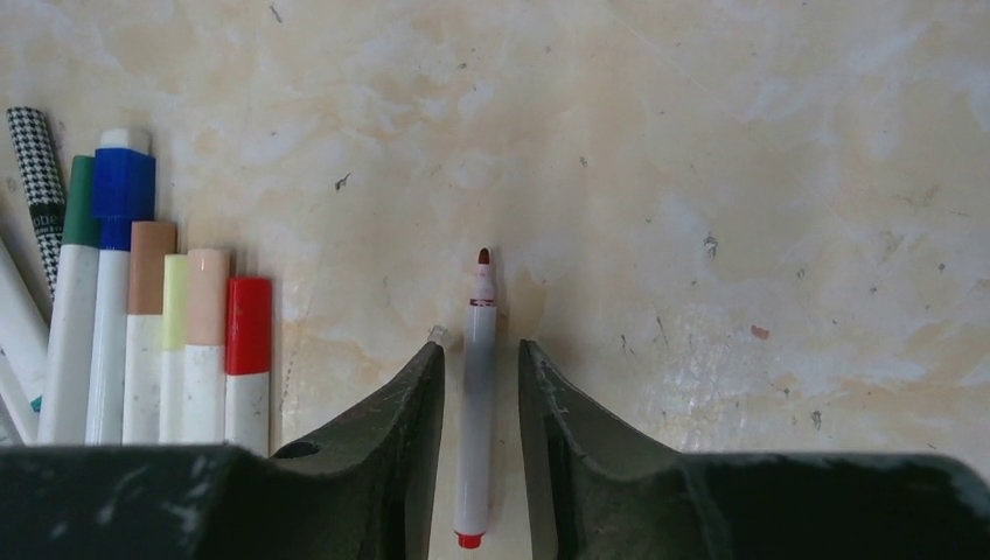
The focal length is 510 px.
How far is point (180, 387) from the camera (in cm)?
15.9
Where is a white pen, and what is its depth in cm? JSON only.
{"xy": [479, 331], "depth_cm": 15.1}
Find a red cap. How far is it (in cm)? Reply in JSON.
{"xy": [249, 288], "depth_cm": 15.7}
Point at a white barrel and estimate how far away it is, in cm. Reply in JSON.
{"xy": [70, 341], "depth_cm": 15.8}
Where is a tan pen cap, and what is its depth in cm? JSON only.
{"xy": [153, 233], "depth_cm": 16.4}
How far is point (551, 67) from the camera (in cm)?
15.2
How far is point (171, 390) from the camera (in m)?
0.158
